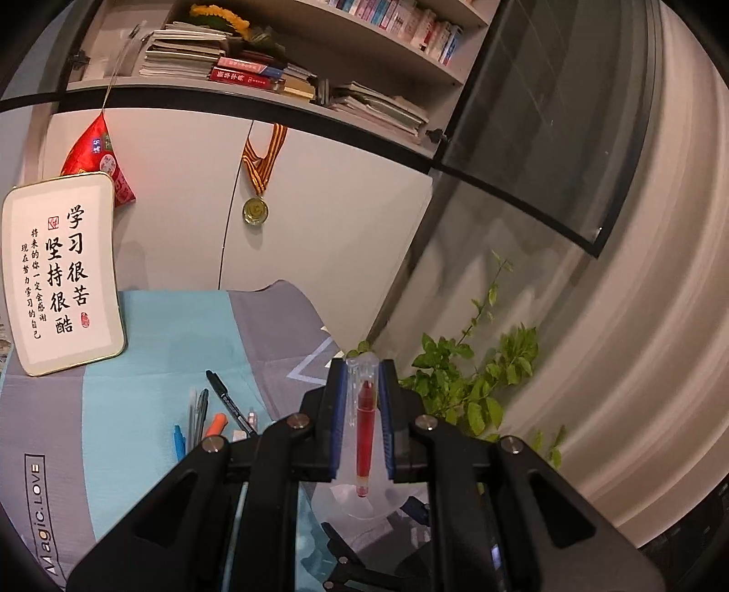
<question>How much distance separates the camera from pixel (408, 68)?</question>
<answer>~25.2 inches</answer>
<question>For this photo, is pixel (196, 283) or pixel (208, 380) closer to the camera?</question>
<answer>pixel (208, 380)</answer>
<question>please estimate depth for pixel (363, 525)</question>
<answer>~8.9 inches</answer>
